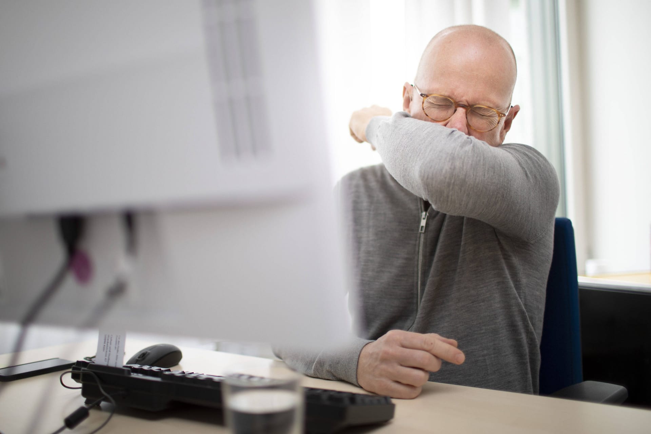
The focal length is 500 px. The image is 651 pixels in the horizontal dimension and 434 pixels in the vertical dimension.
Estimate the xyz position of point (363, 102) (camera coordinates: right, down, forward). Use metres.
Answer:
(0.15, -0.45, 1.99)

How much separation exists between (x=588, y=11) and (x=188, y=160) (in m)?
3.12

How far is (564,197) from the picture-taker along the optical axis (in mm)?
2801

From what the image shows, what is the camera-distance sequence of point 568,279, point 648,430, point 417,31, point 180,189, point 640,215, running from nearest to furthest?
1. point 180,189
2. point 648,430
3. point 568,279
4. point 417,31
5. point 640,215

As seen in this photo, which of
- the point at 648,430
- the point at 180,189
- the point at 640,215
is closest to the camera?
the point at 180,189

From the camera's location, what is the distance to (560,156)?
9.28ft

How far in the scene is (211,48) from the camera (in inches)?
11.4

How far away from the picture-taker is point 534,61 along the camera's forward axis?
2.80 metres

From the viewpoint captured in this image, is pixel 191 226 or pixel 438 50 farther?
pixel 438 50

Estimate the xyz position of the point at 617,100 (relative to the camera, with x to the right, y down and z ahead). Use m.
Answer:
(1.55, -0.62, 2.65)

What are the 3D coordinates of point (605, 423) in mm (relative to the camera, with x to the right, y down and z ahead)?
(308, 227, 552)

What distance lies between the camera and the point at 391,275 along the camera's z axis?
1.11 metres

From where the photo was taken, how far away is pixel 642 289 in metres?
1.28

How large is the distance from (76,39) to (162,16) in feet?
0.18

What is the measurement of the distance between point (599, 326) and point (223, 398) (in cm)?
118

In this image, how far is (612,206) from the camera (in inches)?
107

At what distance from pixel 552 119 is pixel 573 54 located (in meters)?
0.37

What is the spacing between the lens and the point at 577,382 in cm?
98

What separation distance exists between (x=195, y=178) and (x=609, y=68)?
298 cm

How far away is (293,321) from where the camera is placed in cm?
31

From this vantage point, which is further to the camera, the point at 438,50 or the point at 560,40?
the point at 560,40

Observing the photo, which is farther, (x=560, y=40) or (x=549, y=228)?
(x=560, y=40)

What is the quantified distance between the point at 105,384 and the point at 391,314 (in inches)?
24.7
